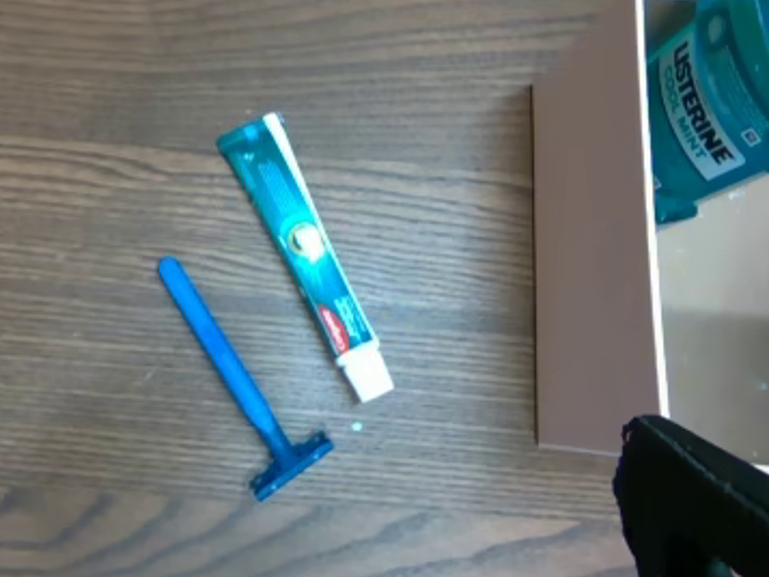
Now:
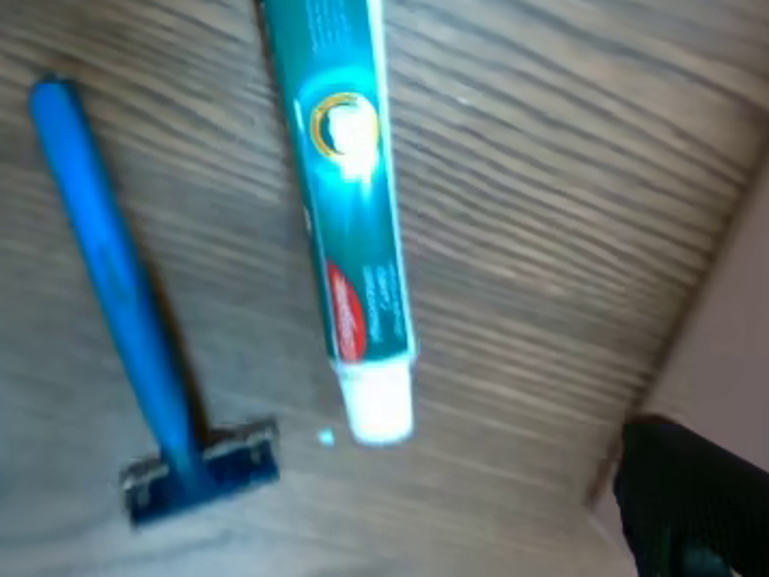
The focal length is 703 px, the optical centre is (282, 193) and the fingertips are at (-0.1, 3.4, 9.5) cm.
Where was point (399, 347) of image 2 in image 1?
[367, 338]
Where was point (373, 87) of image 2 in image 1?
[311, 217]
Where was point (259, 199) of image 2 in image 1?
[278, 296]
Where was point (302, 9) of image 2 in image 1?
[270, 195]
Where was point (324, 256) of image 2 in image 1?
[315, 303]
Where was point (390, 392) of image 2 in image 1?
[372, 365]
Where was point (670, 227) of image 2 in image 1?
[503, 257]
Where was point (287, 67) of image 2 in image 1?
[271, 223]
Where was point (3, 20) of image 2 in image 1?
[139, 241]
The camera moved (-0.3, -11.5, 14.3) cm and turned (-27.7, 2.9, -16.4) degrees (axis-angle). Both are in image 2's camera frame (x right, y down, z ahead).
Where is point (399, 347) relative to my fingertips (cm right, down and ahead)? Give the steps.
Same point in image 1: (367, 338)
Lens distortion: small
With the camera's turn undone = (367, 338) rotated by (27.7, -2.9, 16.4) degrees = (337, 9)
Parallax in y = 9 - 347 = -338 px
Pixels from centre = 9 - 193 = -184 px
Depth = (focal length * move down - pixels from centre * move ahead) / parallax = (703 * (-11.5) - (-184) * 14.3) / (-338) = (-8084.5 - (-2631.2)) / (-338) = -5453.3 / (-338) = 16.1 cm
Right of the camera = (x - centre x) * depth / focal length = (399 - 282) * 16.1 / 703 = 2.7 cm
Down from the camera = (y - centre y) * depth / focal length = (347 - 193) * 16.1 / 703 = 3.5 cm
From the fingertips = (right, down, depth) - fingertips = (2.7, 3.5, 16.1) - (-0.1, 3.4, 9.5) = (2.8, 0.1, 6.6) cm
Between the fingers? no
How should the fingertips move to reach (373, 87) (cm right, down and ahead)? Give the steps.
Same point in image 1: (311, 217)
Lens distortion: small
With the camera's turn undone = (311, 217) rotated by (27.7, -2.9, 16.4) degrees = (320, -138)
Parallax in y = -138 - 87 = -225 px
Pixels from centre = -138 - 193 = -331 px
Depth = (focal length * move down - pixels from centre * move ahead) / parallax = (703 * (-11.5) - (-331) * 14.3) / (-225) = (-8084.5 - (-4733.3)) / (-225) = -3351.2 / (-225) = 14.9 cm
Right of the camera = (x - centre x) * depth / focal length = (373 - 282) * 14.9 / 703 = 1.9 cm
Down from the camera = (y - centre y) * depth / focal length = (87 - 193) * 14.9 / 703 = -2.2 cm
From the fingertips = (right, down, depth) - fingertips = (1.9, -2.2, 14.9) - (-0.1, 3.4, 9.5) = (2.0, -5.6, 5.4) cm
Between the fingers? no
